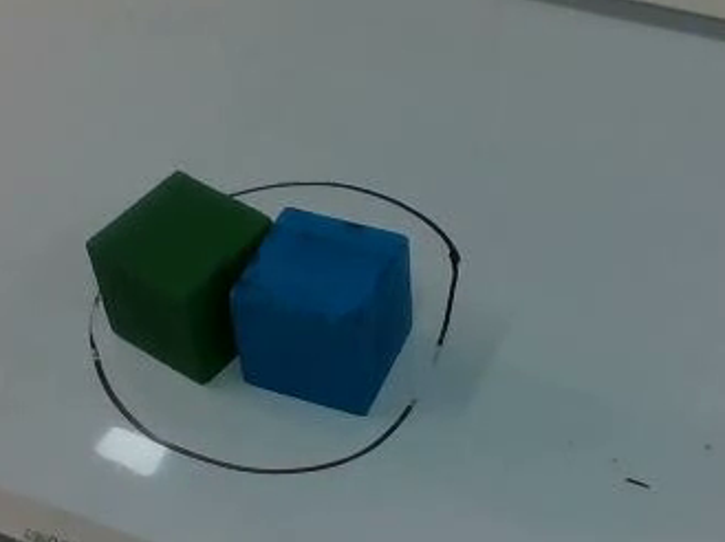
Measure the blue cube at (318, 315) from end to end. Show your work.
Real size ≈ 6.7 cm
Edges: (297, 398), (344, 222)
Size in the image = √((344 - 297)² + (398 - 222)²) = 182 px
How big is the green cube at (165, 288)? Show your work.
Real size ≈ 6.5 cm
Edges: (137, 346), (215, 190)
Size in the image = √((215 - 137)² + (346 - 190)²) = 174 px
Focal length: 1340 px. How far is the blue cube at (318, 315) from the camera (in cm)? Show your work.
Depth = focal length · real size / size in the image = 1340 · 6.7 / 182 = 49.3 cm
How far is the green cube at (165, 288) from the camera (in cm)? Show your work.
Depth = focal length · real size / size in the image = 1340 · 6.5 / 174 = 50.1 cm
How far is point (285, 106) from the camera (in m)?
0.616
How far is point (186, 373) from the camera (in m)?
0.504
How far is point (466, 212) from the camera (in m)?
0.565
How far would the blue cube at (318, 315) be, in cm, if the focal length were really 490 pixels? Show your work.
Depth = focal length · real size / size in the image = 490 · 6.7 / 182 = 18.0 cm
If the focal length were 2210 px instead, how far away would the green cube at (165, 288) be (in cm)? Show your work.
Depth = focal length · real size / size in the image = 2210 · 6.5 / 174 = 82.6 cm
